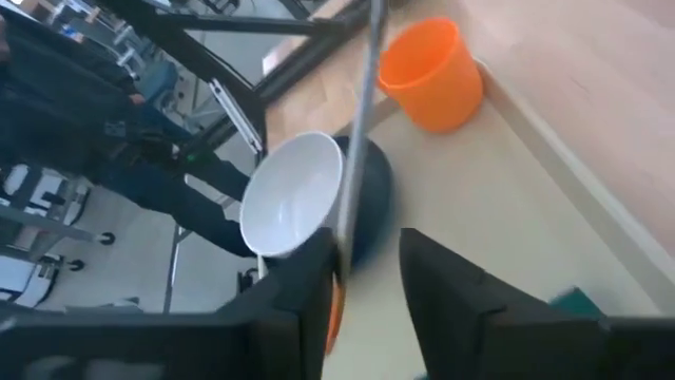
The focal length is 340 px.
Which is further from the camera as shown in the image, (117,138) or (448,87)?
(117,138)

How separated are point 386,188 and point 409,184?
0.030m

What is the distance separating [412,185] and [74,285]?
3.180m

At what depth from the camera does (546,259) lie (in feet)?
0.867

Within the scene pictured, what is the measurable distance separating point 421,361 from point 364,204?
156mm

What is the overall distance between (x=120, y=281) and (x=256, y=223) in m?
2.269

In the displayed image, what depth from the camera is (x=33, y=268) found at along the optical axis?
2.593 m

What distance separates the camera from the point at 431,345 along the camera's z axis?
0.274 feet

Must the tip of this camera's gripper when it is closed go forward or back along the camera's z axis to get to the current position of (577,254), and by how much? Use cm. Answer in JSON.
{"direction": "forward", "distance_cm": 14.4}

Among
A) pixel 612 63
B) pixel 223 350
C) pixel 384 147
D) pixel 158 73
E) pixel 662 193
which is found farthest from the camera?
pixel 158 73

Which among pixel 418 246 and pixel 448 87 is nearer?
pixel 418 246

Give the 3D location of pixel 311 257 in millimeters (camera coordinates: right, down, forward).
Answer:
(-6, 16, 84)

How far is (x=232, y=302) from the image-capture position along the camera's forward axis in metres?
0.064

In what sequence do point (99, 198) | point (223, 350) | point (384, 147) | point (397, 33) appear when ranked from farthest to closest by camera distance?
1. point (99, 198)
2. point (397, 33)
3. point (384, 147)
4. point (223, 350)

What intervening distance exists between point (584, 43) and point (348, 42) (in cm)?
37.0

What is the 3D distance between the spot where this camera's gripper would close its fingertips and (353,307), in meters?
0.262

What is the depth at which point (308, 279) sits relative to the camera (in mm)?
72

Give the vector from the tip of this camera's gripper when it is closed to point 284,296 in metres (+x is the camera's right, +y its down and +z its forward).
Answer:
(-0.020, 0.002, -0.045)

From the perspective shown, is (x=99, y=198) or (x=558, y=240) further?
(x=99, y=198)

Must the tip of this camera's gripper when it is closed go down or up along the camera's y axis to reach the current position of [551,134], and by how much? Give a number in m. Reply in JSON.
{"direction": "up", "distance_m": 0.065}

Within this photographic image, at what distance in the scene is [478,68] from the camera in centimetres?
37.4

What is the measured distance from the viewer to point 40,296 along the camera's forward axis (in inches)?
103.23

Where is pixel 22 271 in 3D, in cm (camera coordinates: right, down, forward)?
(-234.1, 61.2, 253.7)

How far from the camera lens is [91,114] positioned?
0.617 m

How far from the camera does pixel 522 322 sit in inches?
2.16

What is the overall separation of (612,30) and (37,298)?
353.5 cm

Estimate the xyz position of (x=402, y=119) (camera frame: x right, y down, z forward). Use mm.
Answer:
(83, -88, 431)
